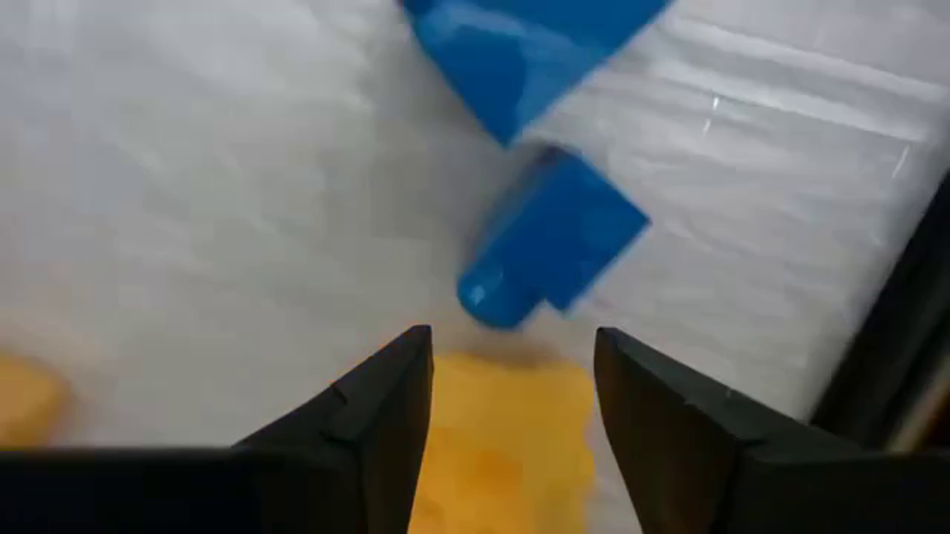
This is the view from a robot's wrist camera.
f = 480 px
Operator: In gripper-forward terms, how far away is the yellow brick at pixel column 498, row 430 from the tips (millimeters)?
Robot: about 21 mm
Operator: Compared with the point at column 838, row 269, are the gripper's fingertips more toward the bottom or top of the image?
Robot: bottom
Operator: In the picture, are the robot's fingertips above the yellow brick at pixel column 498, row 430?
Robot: yes
